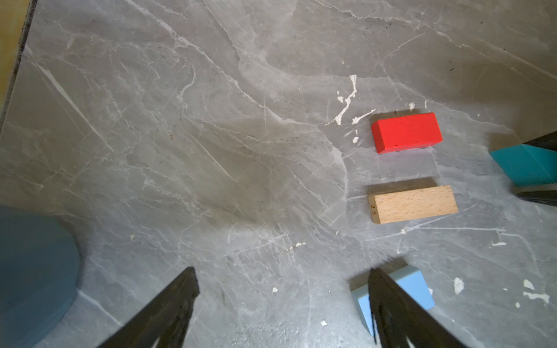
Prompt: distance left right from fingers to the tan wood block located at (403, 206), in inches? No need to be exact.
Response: right: 4

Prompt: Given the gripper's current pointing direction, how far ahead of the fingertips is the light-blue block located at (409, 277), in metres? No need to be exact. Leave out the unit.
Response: 0.05

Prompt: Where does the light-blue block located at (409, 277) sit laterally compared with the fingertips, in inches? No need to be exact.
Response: right: 4

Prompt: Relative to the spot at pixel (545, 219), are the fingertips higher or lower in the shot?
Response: Lower

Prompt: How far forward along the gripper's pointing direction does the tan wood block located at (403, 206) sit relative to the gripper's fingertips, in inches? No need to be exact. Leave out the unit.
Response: 3

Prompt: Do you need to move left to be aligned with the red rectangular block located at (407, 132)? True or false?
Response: False

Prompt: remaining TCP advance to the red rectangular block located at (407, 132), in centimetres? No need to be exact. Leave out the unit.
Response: 12

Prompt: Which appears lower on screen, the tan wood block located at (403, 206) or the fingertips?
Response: The fingertips

